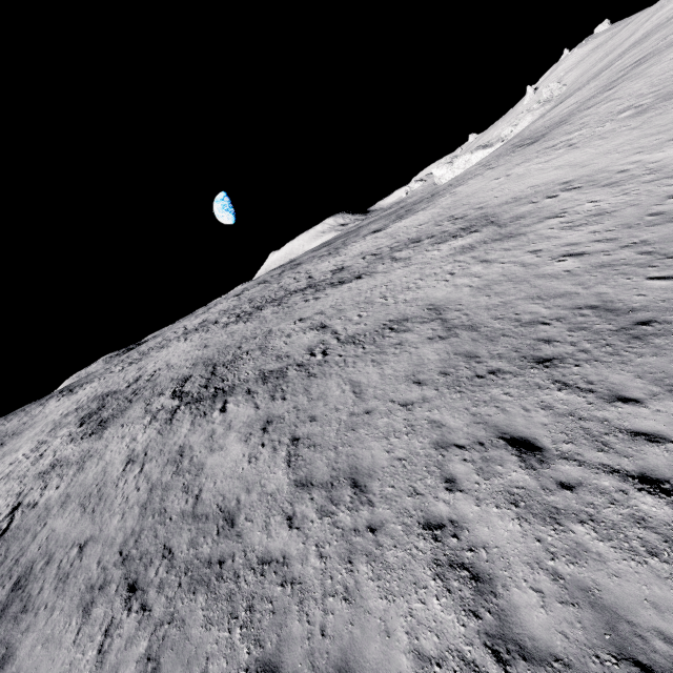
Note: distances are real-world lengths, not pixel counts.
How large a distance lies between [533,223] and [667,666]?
19.0 meters

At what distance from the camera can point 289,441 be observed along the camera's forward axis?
39.1 feet

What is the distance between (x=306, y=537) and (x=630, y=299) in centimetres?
1175

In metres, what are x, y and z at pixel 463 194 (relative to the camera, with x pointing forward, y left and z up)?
(34.34, -12.93, 14.54)

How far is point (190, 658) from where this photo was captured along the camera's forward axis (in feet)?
22.6

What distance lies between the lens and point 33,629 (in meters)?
9.34

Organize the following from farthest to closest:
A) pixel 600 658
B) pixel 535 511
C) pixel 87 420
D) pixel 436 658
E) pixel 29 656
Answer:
pixel 87 420
pixel 29 656
pixel 535 511
pixel 436 658
pixel 600 658

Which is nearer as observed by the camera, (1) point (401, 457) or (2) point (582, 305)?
(1) point (401, 457)

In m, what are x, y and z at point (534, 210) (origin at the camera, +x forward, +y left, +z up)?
(20.12, -11.85, 7.52)

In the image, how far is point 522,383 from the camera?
31.2 ft

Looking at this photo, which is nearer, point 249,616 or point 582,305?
point 249,616

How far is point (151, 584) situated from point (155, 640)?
167cm

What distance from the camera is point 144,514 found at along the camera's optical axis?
38.8 ft

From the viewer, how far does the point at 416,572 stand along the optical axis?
6508 millimetres

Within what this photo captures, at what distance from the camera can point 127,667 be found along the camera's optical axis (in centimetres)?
728

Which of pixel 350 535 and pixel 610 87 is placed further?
pixel 610 87

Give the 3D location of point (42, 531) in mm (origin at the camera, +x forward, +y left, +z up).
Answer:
(13875, 12119, -8043)

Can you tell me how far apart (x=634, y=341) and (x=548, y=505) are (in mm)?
5565

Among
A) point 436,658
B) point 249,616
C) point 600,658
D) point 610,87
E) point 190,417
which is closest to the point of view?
point 600,658

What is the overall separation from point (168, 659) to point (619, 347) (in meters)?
13.0

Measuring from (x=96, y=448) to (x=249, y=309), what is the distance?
72.1 feet

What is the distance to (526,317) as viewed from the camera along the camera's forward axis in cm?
1203

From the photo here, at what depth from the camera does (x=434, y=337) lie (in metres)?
13.6
